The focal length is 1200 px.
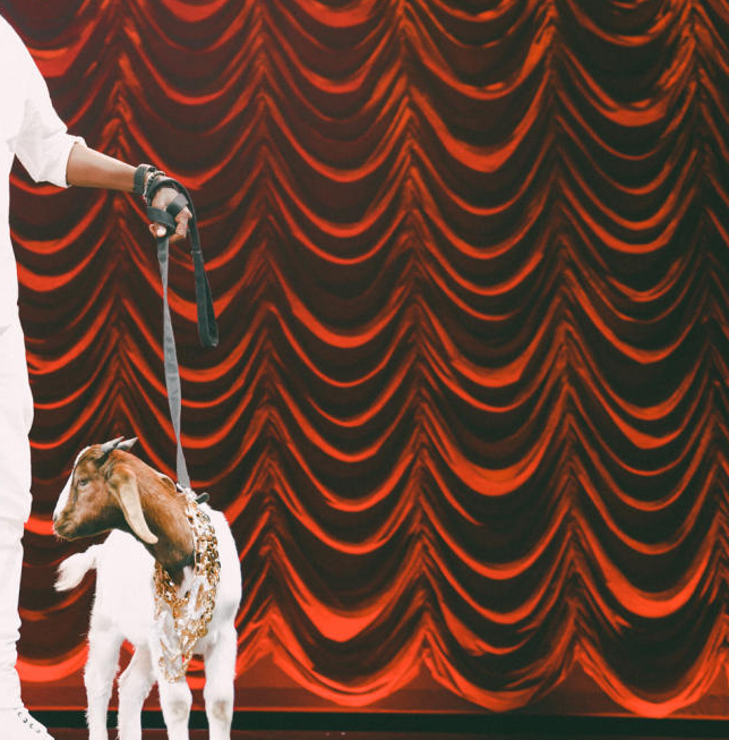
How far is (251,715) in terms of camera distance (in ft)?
14.8

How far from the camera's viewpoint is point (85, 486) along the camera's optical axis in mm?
1898

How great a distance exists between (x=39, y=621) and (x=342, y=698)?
1175mm

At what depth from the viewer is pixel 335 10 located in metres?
4.91

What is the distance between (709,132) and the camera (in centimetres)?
494

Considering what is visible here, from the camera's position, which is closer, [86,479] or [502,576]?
[86,479]

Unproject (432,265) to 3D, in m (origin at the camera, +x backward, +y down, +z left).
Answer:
(-4.87, -0.42, -0.28)

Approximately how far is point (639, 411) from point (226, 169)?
1.92 metres

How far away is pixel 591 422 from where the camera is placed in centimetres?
480

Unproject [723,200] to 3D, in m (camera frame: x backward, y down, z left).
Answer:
(-4.92, -0.69, -1.47)

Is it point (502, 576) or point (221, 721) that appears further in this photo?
point (502, 576)

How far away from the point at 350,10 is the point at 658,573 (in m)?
2.58

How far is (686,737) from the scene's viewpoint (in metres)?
4.52

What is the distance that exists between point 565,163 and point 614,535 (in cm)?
150

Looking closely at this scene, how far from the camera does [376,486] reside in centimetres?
475

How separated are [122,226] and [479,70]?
1603 mm

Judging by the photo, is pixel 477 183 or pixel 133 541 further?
pixel 477 183

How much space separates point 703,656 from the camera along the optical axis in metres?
4.72

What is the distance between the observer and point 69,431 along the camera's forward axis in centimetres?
463

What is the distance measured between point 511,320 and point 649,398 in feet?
2.07

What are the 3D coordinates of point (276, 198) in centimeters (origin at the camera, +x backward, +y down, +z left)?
(-481, -69, 35)
